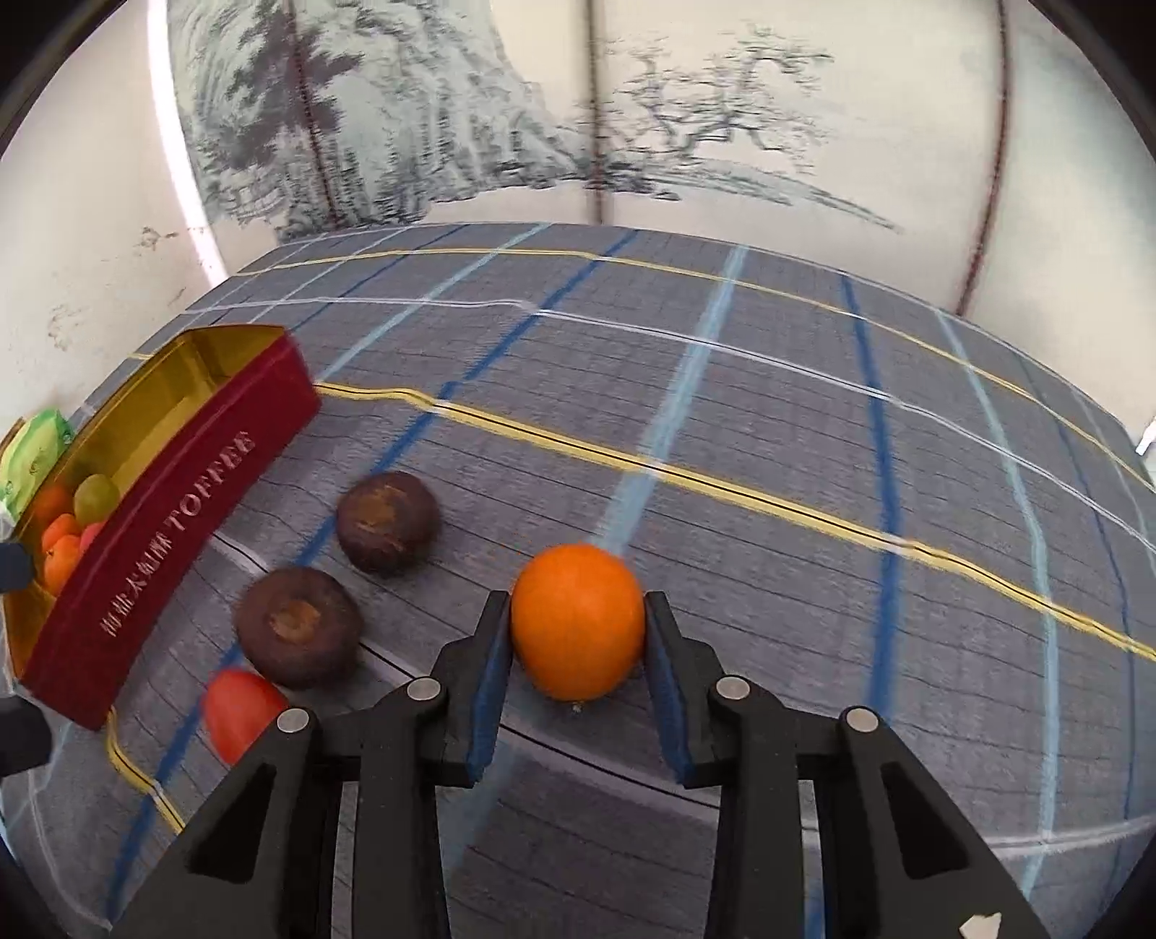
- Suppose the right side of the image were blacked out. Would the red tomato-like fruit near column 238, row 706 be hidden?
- no
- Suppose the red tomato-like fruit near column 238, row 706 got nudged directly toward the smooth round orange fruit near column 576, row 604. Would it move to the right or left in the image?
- right
